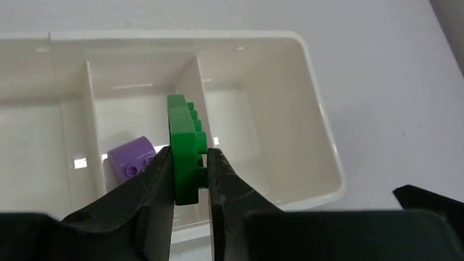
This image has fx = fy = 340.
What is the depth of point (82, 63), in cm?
24.3
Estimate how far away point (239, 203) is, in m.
0.085
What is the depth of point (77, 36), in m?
0.218
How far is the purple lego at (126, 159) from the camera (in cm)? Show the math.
Actual size ≈ 3.7 cm
Opposite edges: (111, 170), (151, 144)
Size in the image = √((151 − 111)² + (170 − 144)²) = 48 px
Distance = focal length × actual size / size in the image = 340 × 3.7 / 48 = 26.2 cm
